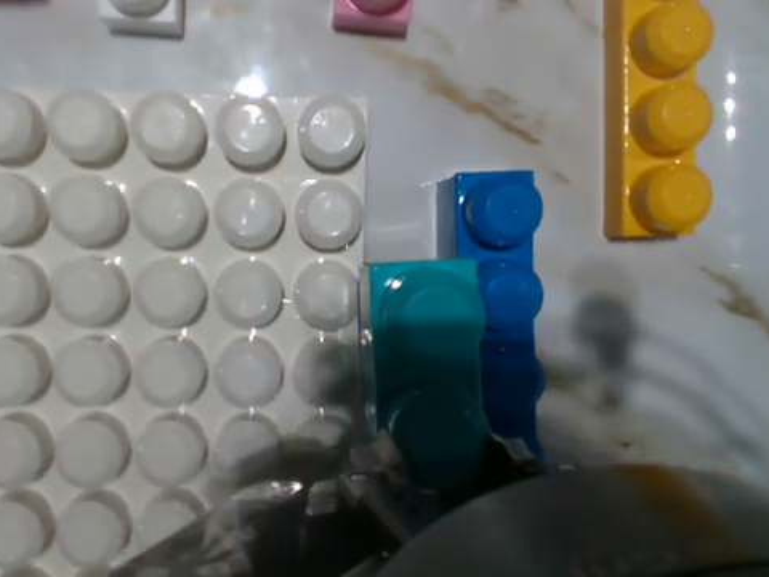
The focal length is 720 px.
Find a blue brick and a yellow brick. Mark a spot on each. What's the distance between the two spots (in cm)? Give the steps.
Blue brick: pixel (497, 199), depth ≈ 26.8 cm
Yellow brick: pixel (657, 29), depth ≈ 28.5 cm
Gap in the image plane ≈ 9.6 cm
Depth gap = 28.5 - 26.8 = 1.7 cm
Straight-line distance = sqrt(gap in the image plane^2 + depth gap^2) = sqrt(9.6^2 + 1.7^2) = 9.7 cm
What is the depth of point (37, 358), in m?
0.291
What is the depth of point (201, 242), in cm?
29.7
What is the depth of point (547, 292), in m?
0.328
